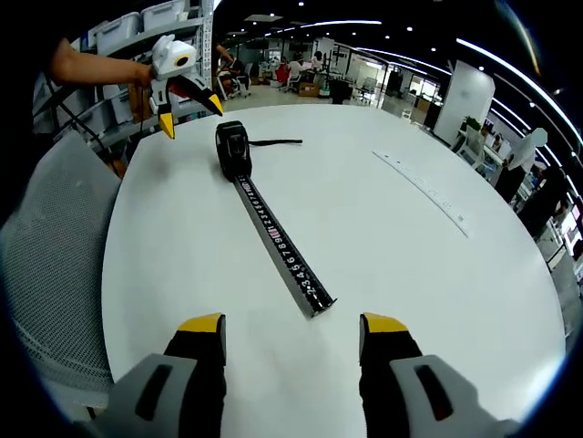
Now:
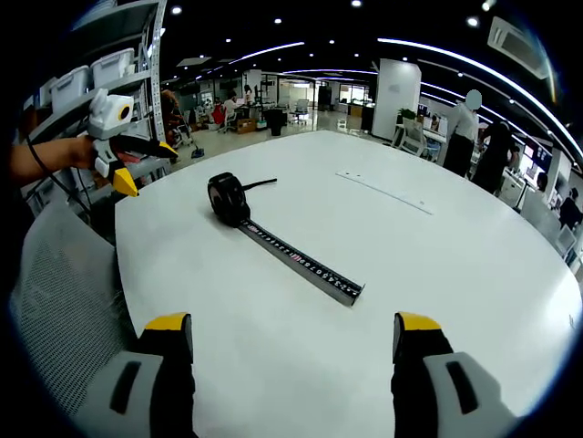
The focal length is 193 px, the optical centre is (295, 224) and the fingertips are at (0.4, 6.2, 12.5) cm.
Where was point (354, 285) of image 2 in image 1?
[324, 294]
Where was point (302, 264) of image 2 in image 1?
[277, 244]
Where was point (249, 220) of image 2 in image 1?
[247, 177]
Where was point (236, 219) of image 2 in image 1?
[232, 173]
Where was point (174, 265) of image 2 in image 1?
[159, 208]
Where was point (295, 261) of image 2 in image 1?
[270, 238]
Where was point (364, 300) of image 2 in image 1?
[331, 317]
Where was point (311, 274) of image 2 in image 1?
[280, 260]
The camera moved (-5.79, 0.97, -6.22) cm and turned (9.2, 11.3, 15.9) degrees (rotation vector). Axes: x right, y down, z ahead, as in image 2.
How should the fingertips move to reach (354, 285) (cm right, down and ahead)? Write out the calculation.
Same point in image 1: (324, 294)
Lens distortion: small
With the camera's turn undone = (324, 294) rotated by (-9.2, -11.3, -15.9) degrees = (310, 323)
Disparity in x = 310 - 354 = -44 px
Pixels from centre = 310 - 295 = 15 px
Depth = (focal length · move right - pixels from centre · move ahead) / disparity = (193 · (-5.79) - 15 · (-6.22)) / (-44) = (-1117.47 - (-93.3)) / (-44) = -1024.17 / (-44) = 23.3 cm
Right of the camera ≈ 7.7 cm
Down from the camera ≈ 7.9 cm
Offset = (right, down, depth) - fingertips = (7.7, 7.9, 23.3) - (0.4, 6.2, 12.5) = (7.3, 1.7, 10.8) cm
Between the fingers? no
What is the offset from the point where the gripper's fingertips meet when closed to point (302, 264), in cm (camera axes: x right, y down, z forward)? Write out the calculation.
Same point in image 1: (277, 244)
Lens distortion: small
With the camera's turn undone = (277, 244) rotated by (-9.2, -11.3, -15.9) degrees = (248, 287)
Disparity in x = 248 - 302 = -54 px
Pixels from centre = 248 - 295 = -47 px
Depth = (focal length · move right - pixels from centre · move ahead) / disparity = (193 · (-5.79) - (-47) · (-6.22)) / (-54) = (-1117.47 - 292.34) / (-54) = -1409.81 / (-54) = 26.1 cm
Right of the camera = (x - centre x) · depth / focal length = (302 - 295) · 26.1 / 193 = 0.9 cm
Down from the camera = (y - centre y) · depth / focal length = (264 - 224) · 26.1 / 193 = 5.4 cm
Offset = (right, down, depth) - fingertips = (0.9, 5.4, 26.1) - (0.4, 6.2, 12.5) = (0.5, -0.8, 13.6) cm
Between the fingers? no
